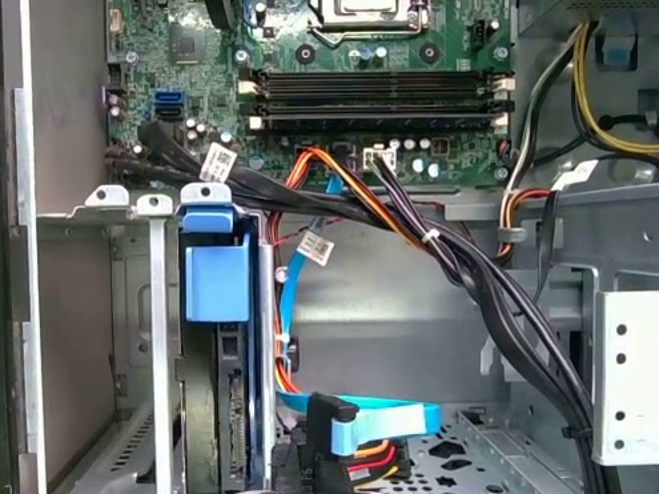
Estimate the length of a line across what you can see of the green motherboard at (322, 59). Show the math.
True span: about 24.2 cm
Endpoints: (108, 59), (510, 59)
Span in pixels = 510 - 108 = 402 px
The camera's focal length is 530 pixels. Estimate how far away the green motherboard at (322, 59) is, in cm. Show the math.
Distance = focal length * true span / span in pixels = 530 * 24.2 / 402 = 31.9 cm
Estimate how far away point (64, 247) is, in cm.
25.5
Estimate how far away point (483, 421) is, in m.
0.335
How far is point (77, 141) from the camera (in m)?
0.261
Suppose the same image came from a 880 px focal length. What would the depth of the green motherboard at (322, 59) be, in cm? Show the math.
Distance = focal length * true span / span in pixels = 880 * 24.2 / 402 = 53.0 cm
